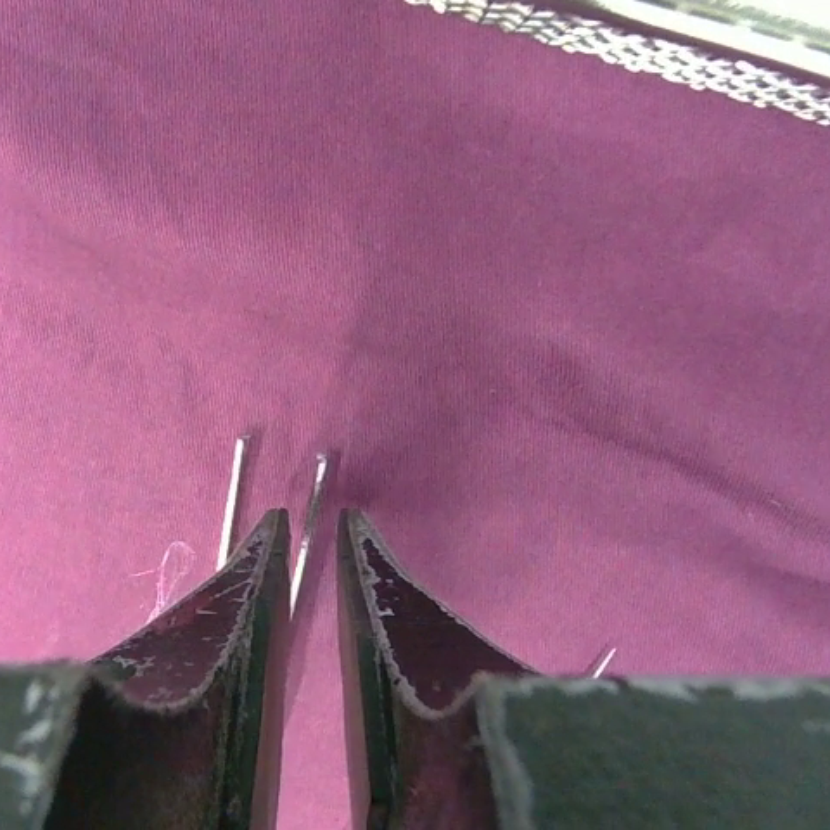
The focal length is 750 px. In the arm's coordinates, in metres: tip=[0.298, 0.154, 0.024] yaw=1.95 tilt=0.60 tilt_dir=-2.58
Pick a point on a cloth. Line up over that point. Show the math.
Cloth: at (30, 241)
Where the gripper would land: (318, 510)
Offset right in the picture ≈ -0.056 m
Offset up in the picture ≈ 0.055 m
Picture right, in the arm's axes = (cos(yaw), sin(yaw)) = (cos(1.95), sin(1.95)) = (-0.370, 0.929)
Picture up, in the arm's axes = (-sin(yaw), cos(yaw)) = (-0.929, -0.370)
Move = offset right × picture right + offset up × picture up = -0.056 × (-0.370, 0.929) + 0.055 × (-0.929, -0.370) = (-0.030, -0.072) m
New position = tip + move = (0.298, 0.154) + (-0.030, -0.072) = (0.268, 0.082) m
Distance to move = √((-0.030)² + (-0.072)²) = 0.078 m
Lined up before moving (within 0.02 m)? 0.078 ≥ 0.02, so no
